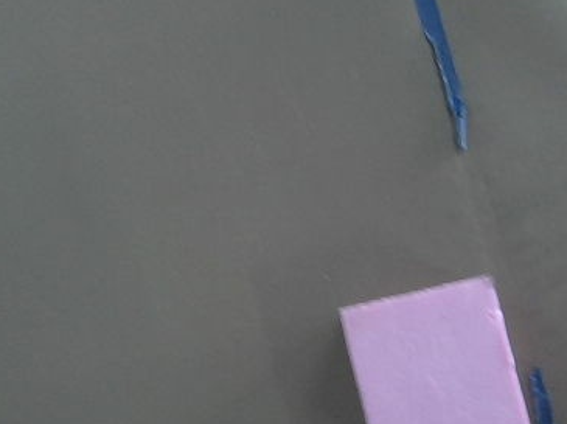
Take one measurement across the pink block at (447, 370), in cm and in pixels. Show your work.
True span ≈ 6.5 cm
Edge pixels: (361, 391), (511, 356)
Span in pixels = √((511 - 361)² + (391 - 356)²) = 154 px
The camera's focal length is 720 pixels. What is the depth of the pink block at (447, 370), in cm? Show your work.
Distance from the camera = focal length × true span / span in pixels = 720 × 6.5 / 154 = 30.4 cm
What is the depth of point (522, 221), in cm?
37.0
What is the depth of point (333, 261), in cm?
38.0
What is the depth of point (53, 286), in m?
0.40
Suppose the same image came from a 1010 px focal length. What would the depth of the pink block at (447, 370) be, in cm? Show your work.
Distance from the camera = focal length × true span / span in pixels = 1010 × 6.5 / 154 = 42.6 cm
